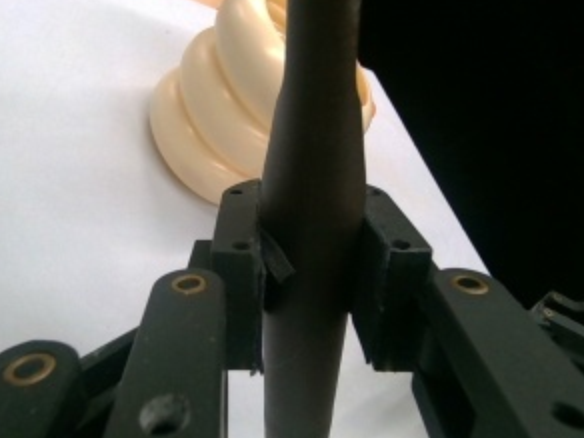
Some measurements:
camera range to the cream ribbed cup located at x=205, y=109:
21.5 centimetres
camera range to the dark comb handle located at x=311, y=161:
8.2 centimetres
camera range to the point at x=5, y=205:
17.2 centimetres
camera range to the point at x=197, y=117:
21.9 centimetres
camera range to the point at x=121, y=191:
21.8 centimetres
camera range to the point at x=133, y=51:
27.7 centimetres
